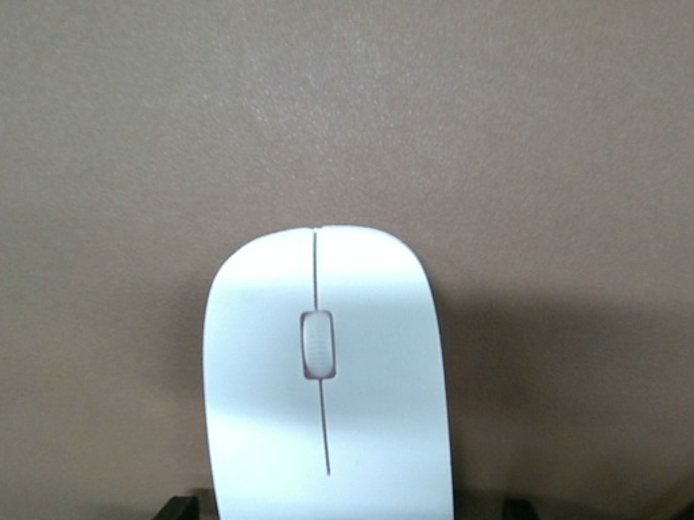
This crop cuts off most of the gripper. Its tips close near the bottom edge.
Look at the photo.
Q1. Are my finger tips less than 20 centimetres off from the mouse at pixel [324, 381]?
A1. yes

